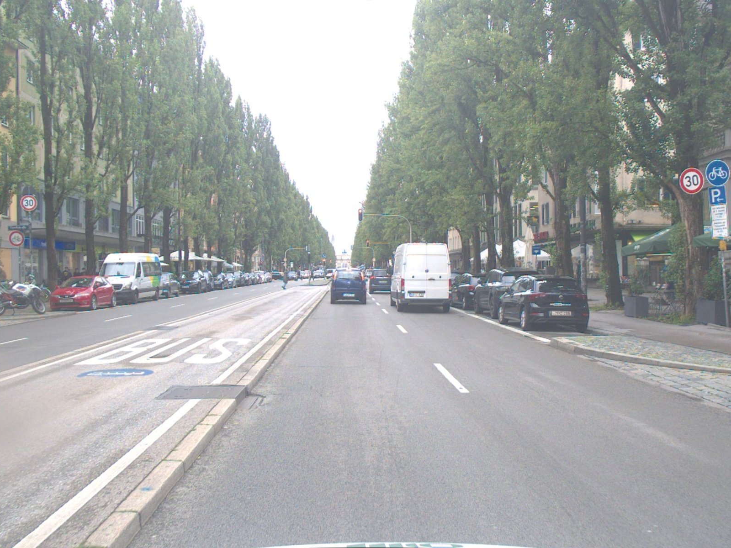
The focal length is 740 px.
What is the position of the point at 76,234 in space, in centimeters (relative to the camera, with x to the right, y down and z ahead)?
(-2186, -288, 5586)

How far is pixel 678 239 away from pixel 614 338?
6510 mm

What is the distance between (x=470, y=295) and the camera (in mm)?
30371

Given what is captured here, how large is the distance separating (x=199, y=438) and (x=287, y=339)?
347 inches

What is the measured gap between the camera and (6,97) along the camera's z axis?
32.9 m

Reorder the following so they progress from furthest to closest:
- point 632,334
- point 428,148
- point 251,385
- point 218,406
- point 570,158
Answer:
point 428,148, point 570,158, point 632,334, point 251,385, point 218,406

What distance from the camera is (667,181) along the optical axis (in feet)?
69.2

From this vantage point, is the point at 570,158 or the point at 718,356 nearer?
the point at 718,356

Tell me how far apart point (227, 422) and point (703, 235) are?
52.9ft

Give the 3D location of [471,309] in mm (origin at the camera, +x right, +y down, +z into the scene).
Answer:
(4173, 1355, 29094)

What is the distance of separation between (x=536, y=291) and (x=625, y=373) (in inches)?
324

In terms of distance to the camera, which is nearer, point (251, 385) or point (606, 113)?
point (251, 385)

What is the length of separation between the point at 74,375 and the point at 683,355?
9705 millimetres

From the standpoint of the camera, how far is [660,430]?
23.7ft

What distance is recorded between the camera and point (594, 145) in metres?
24.0

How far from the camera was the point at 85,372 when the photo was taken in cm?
1037

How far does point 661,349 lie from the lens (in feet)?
44.2

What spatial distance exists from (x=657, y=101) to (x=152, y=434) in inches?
745

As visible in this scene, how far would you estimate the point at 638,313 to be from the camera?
897 inches

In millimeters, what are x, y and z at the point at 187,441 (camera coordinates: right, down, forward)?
(-1508, 1353, 6246)

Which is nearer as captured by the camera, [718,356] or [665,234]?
[718,356]

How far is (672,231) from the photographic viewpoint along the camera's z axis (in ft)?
70.2

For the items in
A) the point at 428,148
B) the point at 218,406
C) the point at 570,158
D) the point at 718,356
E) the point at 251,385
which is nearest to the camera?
the point at 218,406
